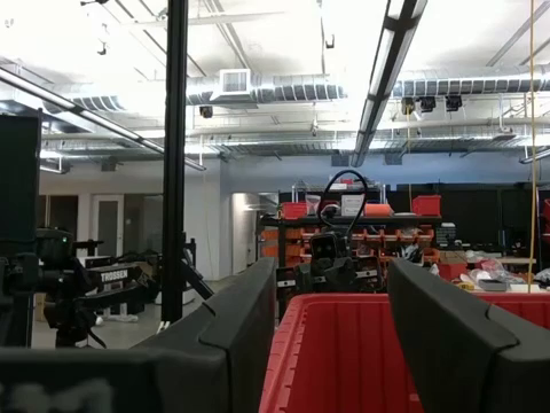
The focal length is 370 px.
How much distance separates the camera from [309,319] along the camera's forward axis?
48.7cm

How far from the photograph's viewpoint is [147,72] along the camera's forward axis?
3810 millimetres

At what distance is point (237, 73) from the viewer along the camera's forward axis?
144.06 inches

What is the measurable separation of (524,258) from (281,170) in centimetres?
330.5

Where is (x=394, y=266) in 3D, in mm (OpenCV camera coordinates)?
(32, 16, 98)

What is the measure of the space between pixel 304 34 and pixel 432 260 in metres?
2.287

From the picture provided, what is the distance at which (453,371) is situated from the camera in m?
0.068

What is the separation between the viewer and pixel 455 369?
0.067m

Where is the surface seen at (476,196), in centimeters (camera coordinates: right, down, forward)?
(255.2, -12.4, 453.9)

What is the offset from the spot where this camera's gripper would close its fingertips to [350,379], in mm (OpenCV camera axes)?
(88, 220, 396)

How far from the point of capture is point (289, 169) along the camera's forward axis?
217.33 inches

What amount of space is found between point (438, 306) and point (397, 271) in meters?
0.022

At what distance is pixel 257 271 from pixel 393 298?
0.038 metres

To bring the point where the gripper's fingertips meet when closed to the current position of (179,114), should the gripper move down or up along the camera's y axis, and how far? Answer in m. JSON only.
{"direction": "up", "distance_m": 0.217}

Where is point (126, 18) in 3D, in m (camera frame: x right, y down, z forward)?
(-1.186, -1.504, 3.022)

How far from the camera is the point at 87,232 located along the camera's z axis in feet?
17.602

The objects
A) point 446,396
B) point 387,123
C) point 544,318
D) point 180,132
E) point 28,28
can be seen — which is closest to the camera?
point 446,396

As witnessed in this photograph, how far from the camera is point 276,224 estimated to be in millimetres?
2711

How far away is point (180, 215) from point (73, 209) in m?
5.339

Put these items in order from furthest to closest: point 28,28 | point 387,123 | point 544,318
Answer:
point 387,123, point 28,28, point 544,318

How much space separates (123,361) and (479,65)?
4481 millimetres

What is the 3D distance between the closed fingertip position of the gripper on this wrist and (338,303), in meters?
0.435

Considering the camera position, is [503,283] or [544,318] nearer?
[544,318]

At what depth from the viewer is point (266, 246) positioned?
2.852 meters

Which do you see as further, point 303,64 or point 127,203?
point 127,203

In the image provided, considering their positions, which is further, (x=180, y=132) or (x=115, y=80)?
(x=115, y=80)

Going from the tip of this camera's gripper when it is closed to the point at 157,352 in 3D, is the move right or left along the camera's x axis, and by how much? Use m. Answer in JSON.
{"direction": "left", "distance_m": 0.028}
